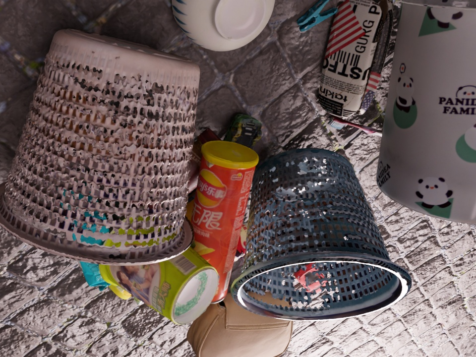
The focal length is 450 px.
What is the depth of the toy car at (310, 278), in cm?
91.4
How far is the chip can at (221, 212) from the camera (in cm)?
60.3
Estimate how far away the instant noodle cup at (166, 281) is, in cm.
57.0
